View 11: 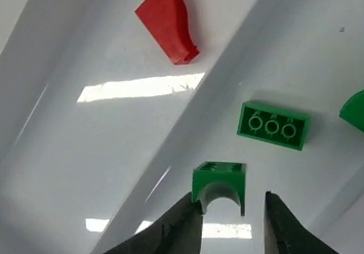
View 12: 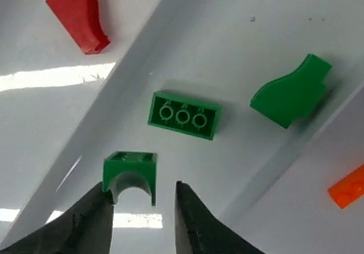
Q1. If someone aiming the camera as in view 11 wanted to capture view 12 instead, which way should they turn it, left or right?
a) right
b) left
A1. a)

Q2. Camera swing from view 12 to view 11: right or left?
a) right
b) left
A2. b)

